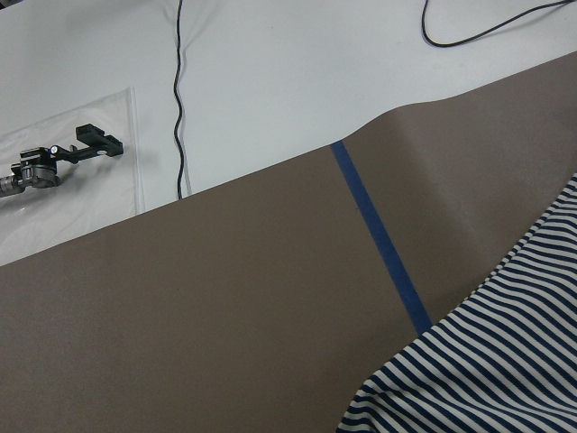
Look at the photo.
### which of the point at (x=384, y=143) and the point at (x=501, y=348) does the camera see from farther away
the point at (x=384, y=143)

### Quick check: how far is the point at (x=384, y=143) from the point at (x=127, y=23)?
about 21.9 inches

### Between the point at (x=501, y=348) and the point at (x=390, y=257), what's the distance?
about 3.3 inches

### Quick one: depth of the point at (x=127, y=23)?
about 26.6 inches

